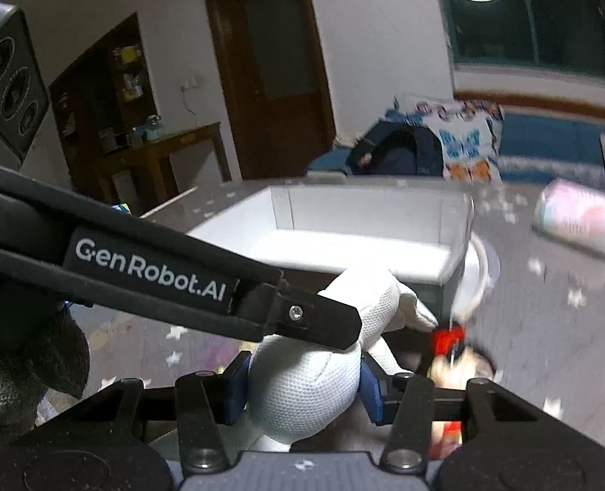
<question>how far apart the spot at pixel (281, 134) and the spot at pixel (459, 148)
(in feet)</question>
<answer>4.7 feet</answer>
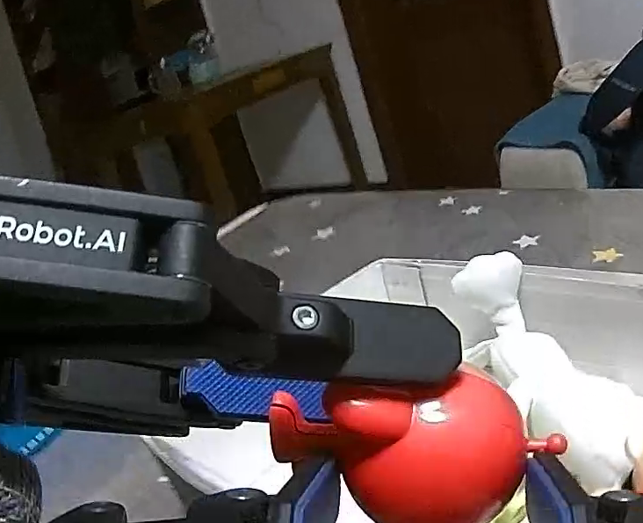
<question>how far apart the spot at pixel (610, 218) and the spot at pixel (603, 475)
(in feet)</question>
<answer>1.1 feet</answer>
